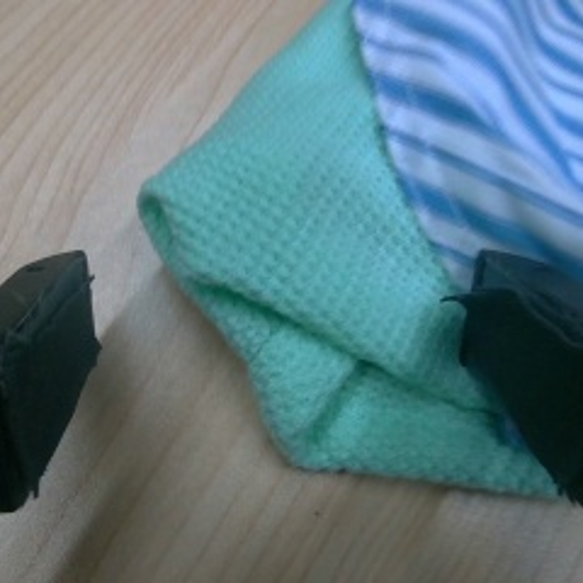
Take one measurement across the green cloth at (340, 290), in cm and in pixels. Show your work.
True size ≈ 4.0 cm
Edge pixels: (229, 338), (430, 252)
Apparent size = sqrt((430 - 229)^2 + (338 - 252)^2) = 219 px
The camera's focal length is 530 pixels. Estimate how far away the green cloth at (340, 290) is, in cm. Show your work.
Distance = focal length * true size / apparent size = 530 * 4.0 / 219 = 9.7 cm
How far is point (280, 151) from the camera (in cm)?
9.5
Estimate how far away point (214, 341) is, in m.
0.107
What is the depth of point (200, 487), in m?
0.097
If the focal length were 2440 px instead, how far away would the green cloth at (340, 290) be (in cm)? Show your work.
Distance = focal length * true size / apparent size = 2440 * 4.0 / 219 = 44.6 cm
